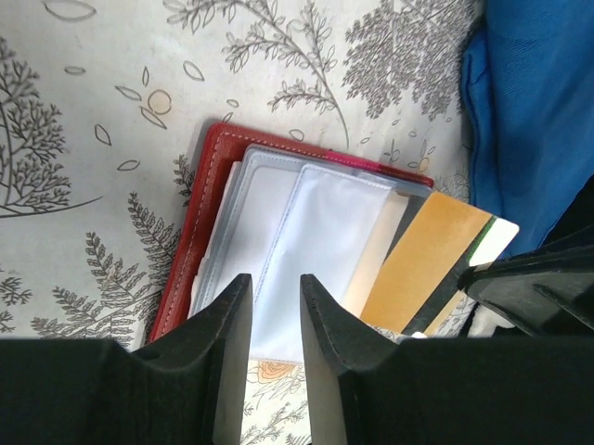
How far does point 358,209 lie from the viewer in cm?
18.4

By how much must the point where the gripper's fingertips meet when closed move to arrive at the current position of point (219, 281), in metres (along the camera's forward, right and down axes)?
(0.005, -0.023, 0.002)

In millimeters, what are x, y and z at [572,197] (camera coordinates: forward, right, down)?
(370, 251, -22)

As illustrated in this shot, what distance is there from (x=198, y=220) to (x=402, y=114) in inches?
4.61

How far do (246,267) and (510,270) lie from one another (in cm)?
14.5

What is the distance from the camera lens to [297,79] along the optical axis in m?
0.15

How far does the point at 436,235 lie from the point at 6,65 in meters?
0.18

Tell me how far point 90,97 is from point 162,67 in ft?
0.07

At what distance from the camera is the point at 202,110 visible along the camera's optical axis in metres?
0.13

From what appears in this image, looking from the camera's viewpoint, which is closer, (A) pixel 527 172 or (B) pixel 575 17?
(B) pixel 575 17

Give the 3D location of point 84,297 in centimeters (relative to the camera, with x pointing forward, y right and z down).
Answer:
(13.0, -7.1, 2.5)

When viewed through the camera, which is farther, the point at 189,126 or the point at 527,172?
the point at 527,172

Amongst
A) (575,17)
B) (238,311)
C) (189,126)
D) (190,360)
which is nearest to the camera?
(190,360)

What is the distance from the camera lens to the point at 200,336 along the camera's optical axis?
8.4cm

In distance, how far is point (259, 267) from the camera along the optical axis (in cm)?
16.5

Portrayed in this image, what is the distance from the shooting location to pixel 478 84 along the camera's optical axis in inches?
8.50

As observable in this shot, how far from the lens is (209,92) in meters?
0.13

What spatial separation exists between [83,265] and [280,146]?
81mm

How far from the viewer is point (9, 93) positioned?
0.308 ft

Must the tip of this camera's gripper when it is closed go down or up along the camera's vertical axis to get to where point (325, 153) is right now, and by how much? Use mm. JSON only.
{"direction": "up", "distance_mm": 50}

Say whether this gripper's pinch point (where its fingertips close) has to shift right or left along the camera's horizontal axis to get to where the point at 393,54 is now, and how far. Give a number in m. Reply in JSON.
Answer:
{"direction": "right", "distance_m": 0.049}

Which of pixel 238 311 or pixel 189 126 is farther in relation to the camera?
pixel 189 126

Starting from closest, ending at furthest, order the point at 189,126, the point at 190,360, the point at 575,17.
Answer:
1. the point at 190,360
2. the point at 189,126
3. the point at 575,17

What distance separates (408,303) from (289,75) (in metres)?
0.14

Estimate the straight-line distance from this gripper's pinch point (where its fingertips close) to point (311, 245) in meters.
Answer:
0.03

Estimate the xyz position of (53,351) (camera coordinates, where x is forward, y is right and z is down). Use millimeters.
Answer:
(32, -20, 11)

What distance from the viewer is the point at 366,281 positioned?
0.22 m
